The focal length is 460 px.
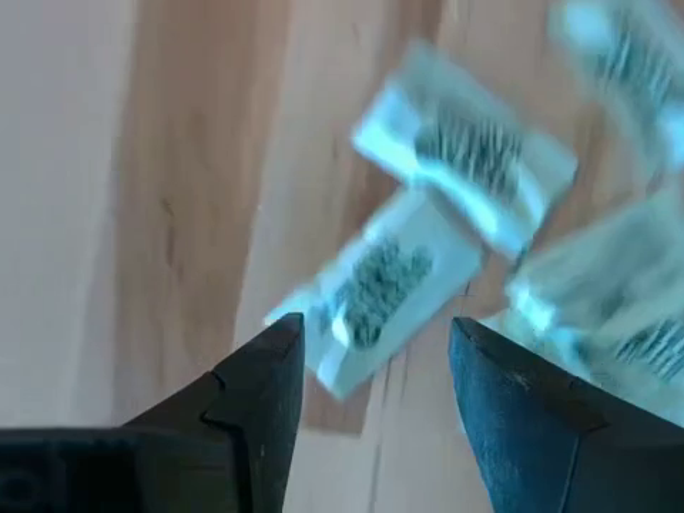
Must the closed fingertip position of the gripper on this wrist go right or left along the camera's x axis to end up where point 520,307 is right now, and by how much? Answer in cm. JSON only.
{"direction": "right", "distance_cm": 4.4}

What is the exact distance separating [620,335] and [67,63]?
0.597 feet

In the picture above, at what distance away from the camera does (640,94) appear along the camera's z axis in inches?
5.50

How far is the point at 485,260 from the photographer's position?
0.465ft

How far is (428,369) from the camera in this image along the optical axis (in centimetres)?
14.3

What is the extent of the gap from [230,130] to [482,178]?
7.7cm

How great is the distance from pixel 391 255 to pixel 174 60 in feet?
0.28

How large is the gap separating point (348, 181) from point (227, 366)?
0.08 meters

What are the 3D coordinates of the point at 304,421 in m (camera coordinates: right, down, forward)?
(-0.012, 0.051, 0.141)

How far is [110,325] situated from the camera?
0.450 feet

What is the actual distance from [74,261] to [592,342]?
0.16 metres

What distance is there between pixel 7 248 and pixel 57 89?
4.9cm

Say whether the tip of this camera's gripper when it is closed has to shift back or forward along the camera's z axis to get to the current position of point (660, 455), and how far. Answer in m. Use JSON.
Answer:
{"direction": "back", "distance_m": 0.064}

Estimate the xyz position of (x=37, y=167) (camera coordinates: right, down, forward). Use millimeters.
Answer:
(-89, -26, 134)

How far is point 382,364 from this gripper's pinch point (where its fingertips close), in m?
0.04

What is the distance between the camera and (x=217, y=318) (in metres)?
0.14

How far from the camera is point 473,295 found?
142 millimetres

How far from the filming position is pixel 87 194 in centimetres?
13.5

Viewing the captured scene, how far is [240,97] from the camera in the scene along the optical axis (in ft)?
0.45

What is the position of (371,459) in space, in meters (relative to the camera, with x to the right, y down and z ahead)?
(0.009, 0.063, 0.143)

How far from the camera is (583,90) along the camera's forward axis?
0.465 ft

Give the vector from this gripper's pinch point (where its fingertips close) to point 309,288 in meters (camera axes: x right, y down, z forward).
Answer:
(-0.020, -0.011, 0.030)
